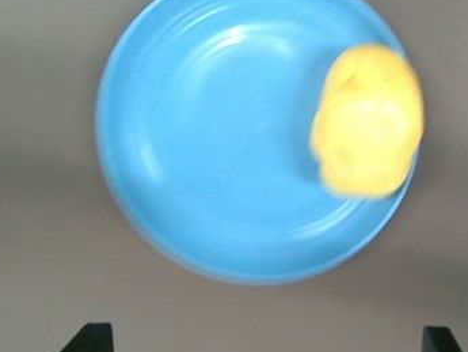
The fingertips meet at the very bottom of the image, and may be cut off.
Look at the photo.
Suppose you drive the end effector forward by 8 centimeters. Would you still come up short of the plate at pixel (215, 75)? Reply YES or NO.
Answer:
YES.
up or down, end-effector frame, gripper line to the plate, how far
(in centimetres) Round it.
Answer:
The up/down move of the end effector in its own frame that lines it up with the plate is 8 centimeters up.
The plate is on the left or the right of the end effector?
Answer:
To grasp the plate, the jaws have to slide left.
